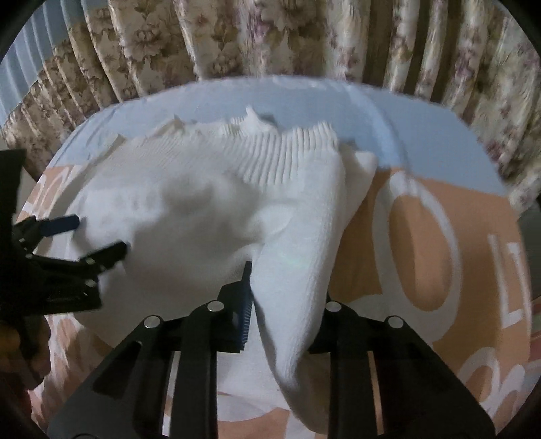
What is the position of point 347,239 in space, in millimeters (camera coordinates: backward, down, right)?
(-155, 18, 60)

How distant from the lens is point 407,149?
0.670ft

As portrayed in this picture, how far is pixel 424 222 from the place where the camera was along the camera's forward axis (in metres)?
0.154

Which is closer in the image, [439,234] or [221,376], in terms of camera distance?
[221,376]

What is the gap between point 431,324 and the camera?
107 millimetres

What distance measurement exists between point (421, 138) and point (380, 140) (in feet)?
0.254

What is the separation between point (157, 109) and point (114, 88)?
50.2 centimetres

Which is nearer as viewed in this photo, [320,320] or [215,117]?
[320,320]

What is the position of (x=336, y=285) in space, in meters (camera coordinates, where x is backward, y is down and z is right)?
(-0.138, 0.049, 0.046)

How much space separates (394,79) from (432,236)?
0.458m

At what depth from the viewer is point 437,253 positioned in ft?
0.450

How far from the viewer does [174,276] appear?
0.458 feet

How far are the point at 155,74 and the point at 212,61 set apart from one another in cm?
20.3

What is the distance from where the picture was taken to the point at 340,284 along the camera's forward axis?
13.8 centimetres

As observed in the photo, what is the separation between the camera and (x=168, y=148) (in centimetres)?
23.5

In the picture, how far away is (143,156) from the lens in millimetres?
234

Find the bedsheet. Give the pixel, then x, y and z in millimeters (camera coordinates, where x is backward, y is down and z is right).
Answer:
(423,243), at (-144, 24, 131)

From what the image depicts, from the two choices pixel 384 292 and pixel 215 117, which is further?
pixel 215 117
